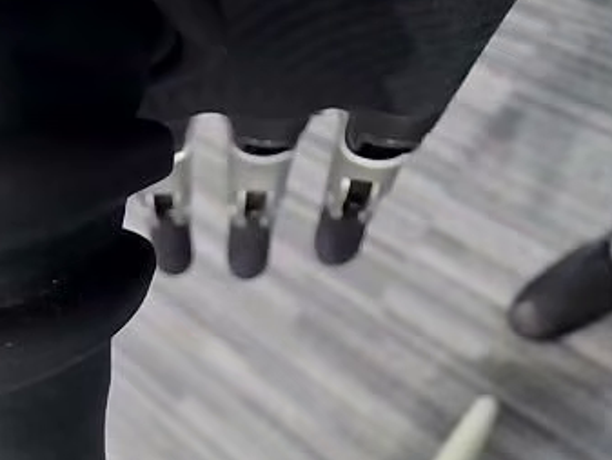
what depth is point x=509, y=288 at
About 62.5 cm from the camera.
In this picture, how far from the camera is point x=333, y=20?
Looks like 8.8 cm.
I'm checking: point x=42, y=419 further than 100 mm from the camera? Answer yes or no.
no
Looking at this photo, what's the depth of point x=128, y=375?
Around 90.0 cm.
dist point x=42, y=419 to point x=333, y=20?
Approximately 6.8 cm.
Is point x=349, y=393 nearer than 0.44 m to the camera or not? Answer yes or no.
no
